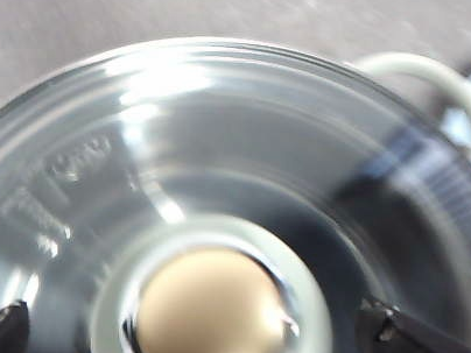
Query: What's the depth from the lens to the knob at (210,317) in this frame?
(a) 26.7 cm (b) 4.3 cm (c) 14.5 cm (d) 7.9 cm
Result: c
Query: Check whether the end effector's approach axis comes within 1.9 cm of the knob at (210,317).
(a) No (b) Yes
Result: b
